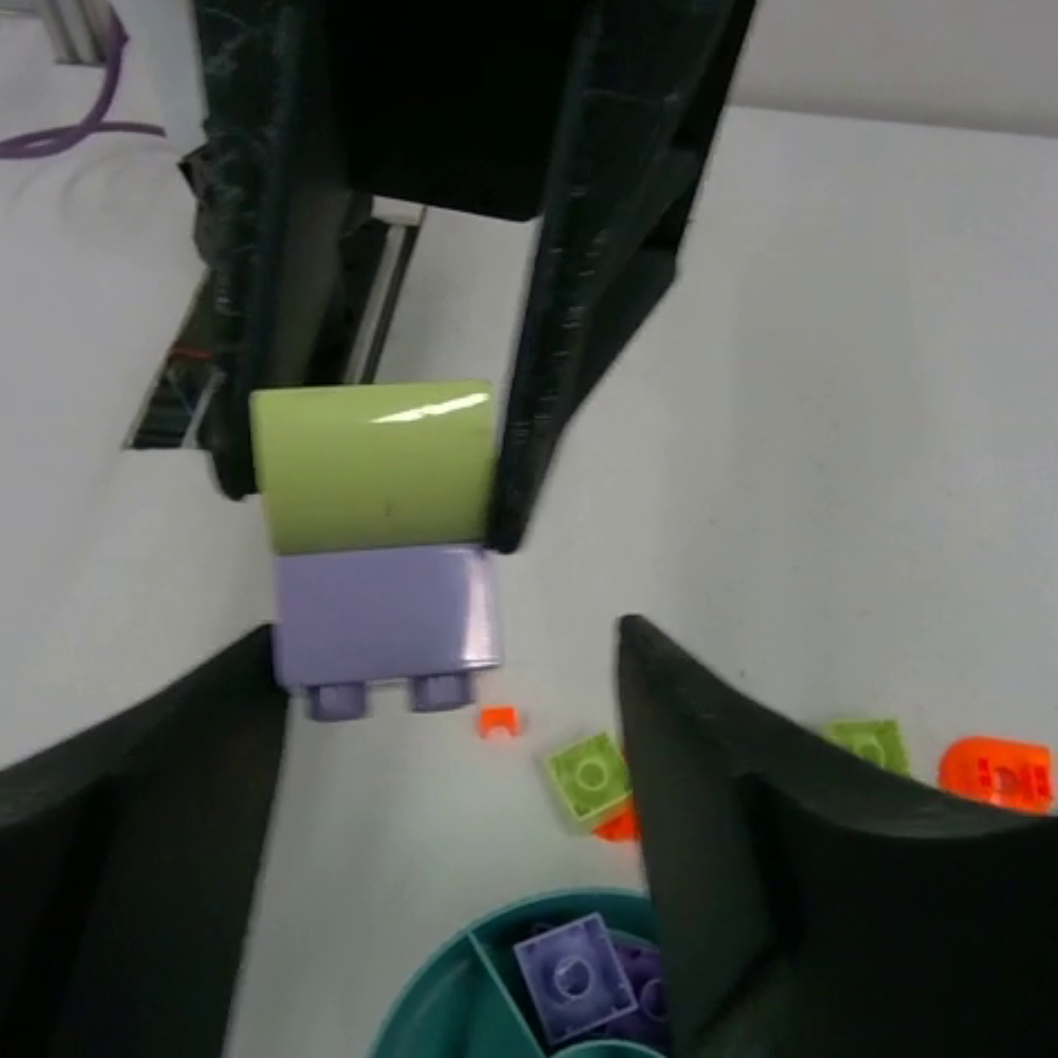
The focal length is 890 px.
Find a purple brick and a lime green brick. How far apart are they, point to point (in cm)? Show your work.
Purple brick: at (578, 985), depth ≈ 29.2 cm
Lime green brick: at (587, 772), depth ≈ 37.8 cm
Difference in the image plane ≈ 4.9 cm
Depth difference = 37.8 − 29.2 = 8.6 cm
Total distance = √(difference in the image plane² + depth difference²) = √(4.9² + 8.6²) = 9.9 cm
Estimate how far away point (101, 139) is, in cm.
65.0
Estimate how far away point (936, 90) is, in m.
0.64
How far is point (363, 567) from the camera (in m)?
0.13
